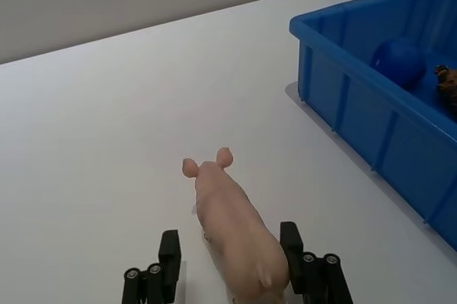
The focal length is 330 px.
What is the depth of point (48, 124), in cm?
30.4
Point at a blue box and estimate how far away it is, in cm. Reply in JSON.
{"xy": [423, 151], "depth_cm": 18.0}
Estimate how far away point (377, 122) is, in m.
0.209
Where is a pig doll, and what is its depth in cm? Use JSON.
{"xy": [254, 262], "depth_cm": 15.2}
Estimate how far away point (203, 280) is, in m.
0.187
